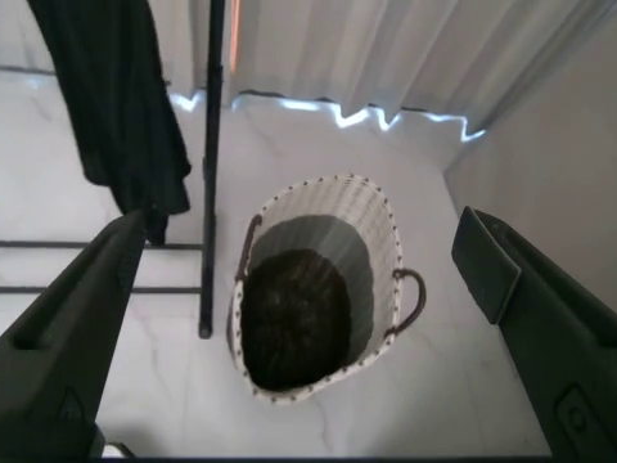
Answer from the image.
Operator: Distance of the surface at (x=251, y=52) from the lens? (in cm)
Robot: ~135 cm
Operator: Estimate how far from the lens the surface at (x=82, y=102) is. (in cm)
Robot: ~63 cm
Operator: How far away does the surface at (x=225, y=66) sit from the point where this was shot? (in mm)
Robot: ~1360 mm
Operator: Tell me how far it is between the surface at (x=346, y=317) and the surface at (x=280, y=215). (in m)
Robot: ~0.35 m
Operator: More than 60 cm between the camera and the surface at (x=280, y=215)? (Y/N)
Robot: Y
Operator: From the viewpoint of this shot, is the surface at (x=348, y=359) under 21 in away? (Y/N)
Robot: N
